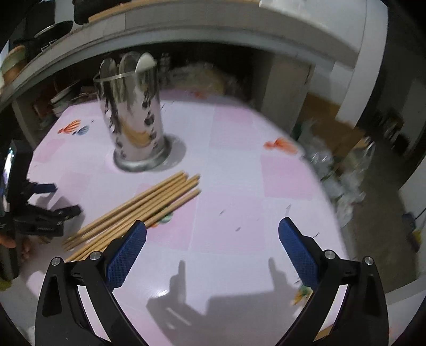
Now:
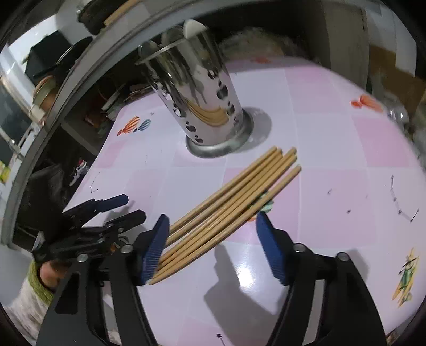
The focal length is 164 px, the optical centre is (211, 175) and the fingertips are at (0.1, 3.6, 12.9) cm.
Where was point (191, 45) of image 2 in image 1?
[138, 78]
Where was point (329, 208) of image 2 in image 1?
[219, 225]
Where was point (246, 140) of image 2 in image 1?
[161, 162]
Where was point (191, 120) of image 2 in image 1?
[120, 137]
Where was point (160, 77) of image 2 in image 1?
[107, 97]
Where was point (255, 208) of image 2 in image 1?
[157, 216]
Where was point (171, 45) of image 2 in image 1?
[123, 74]
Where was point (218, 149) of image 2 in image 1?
[137, 166]
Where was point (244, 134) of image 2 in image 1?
[161, 157]
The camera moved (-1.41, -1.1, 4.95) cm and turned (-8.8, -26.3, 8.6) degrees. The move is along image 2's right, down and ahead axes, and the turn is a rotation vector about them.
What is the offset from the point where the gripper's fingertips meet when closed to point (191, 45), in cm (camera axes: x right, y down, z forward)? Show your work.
Match in image 1: (138, 78)
Lens distortion: too large to triangulate
Estimated depth ≈ 12.0 cm
Right of the camera ≈ -1.9 cm
Down from the camera ≈ -12.5 cm
From the fingertips = (right, down, depth) − fingertips = (-1.9, -12.5, 12.0) − (0.1, 3.6, 12.9) = (-2.0, -16.1, -0.9) cm
Between the fingers? no
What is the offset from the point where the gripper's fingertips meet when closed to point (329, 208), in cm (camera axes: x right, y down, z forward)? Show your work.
Match in image 1: (219, 225)
Lens distortion: too large to triangulate
Estimated depth ≈ 14.4 cm
Right of the camera ≈ 13.1 cm
Down from the camera ≈ 3.6 cm
From the fingertips = (right, down, depth) − fingertips = (13.1, 3.6, 14.4) − (0.1, 3.6, 12.9) = (13.0, 0.0, 1.5) cm
Between the fingers? no
